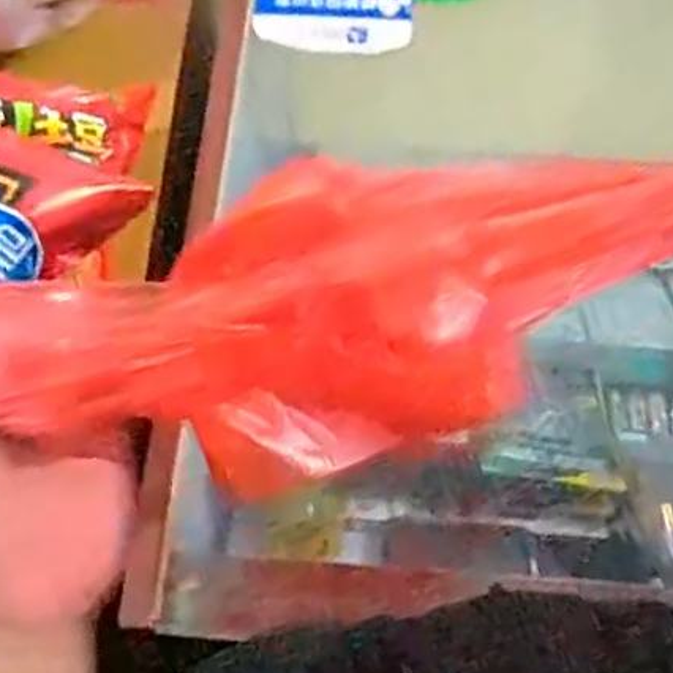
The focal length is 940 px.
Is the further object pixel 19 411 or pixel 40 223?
pixel 40 223

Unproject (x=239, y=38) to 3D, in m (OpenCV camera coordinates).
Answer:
(-0.072, -0.222, 0.705)

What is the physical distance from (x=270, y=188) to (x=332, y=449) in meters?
0.091

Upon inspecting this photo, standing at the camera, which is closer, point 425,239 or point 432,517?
point 425,239

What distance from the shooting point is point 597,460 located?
671 millimetres

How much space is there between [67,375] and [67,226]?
0.209m

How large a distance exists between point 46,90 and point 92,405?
0.379 meters

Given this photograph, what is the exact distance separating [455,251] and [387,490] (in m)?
0.414

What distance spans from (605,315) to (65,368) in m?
0.616

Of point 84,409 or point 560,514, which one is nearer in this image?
point 84,409

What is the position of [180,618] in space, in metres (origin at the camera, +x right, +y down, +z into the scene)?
(-0.087, 0.158, 0.525)

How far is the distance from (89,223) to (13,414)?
22.1 cm

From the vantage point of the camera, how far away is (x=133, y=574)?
1.733ft

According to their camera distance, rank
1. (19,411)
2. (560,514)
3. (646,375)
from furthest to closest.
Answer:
(646,375), (560,514), (19,411)

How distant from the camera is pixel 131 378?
0.299m

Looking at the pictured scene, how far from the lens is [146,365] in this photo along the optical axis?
0.300 meters

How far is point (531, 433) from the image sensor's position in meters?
0.690

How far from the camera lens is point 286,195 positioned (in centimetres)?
31.6

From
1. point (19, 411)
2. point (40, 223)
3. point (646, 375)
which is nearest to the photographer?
point (19, 411)

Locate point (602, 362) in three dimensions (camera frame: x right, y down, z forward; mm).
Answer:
(224, 22, 792)

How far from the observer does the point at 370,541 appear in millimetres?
687

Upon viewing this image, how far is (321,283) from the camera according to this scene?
301 millimetres

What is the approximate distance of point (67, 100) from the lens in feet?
2.016
